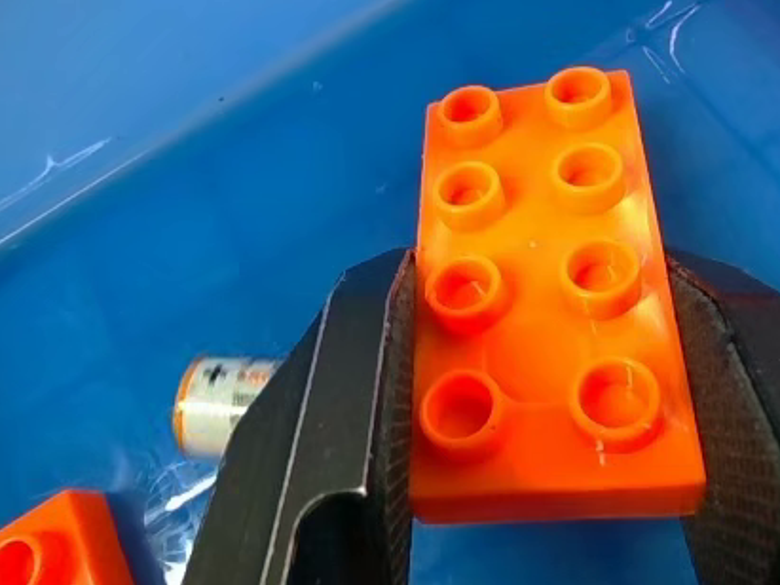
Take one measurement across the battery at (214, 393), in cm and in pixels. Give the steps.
True size ~ 1.6 cm
Endpoints: (180, 448), (238, 357)
Size in the image = sqrt((238 - 180)**2 + (448 - 357)**2) = 108 px
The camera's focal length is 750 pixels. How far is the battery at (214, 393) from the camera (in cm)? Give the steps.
Distance = focal length * true size / size in the image = 750 * 1.6 / 108 = 11.1 cm
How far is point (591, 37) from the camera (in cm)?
12.5
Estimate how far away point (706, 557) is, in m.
0.075
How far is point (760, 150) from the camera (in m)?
0.111
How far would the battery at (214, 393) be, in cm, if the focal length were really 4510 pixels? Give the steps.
Distance = focal length * true size / size in the image = 4510 * 1.6 / 108 = 66.8 cm
